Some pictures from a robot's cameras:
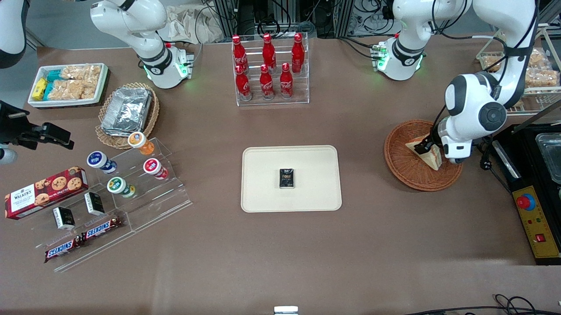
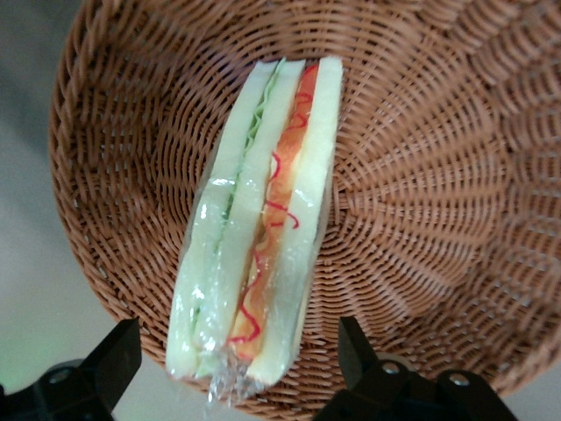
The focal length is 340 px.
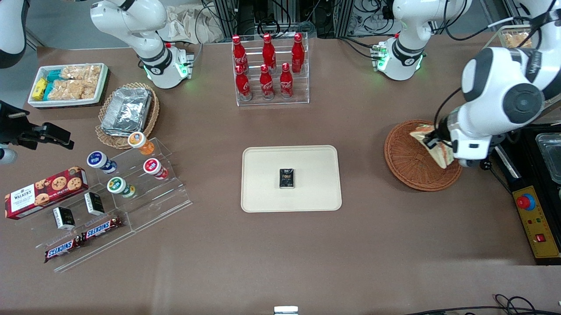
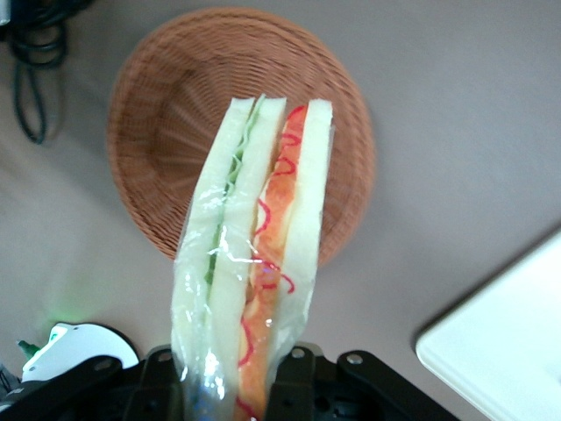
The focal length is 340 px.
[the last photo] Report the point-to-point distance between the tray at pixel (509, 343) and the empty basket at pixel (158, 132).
0.504 metres.
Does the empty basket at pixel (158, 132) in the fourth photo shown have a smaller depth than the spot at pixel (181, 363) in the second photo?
No.
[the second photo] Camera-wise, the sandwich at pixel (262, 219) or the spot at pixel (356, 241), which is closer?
The sandwich at pixel (262, 219).
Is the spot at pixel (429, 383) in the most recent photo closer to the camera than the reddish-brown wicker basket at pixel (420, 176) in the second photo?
No.
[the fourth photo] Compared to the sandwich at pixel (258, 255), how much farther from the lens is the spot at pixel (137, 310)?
0.413 metres.
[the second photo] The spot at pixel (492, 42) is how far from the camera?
0.155 metres.
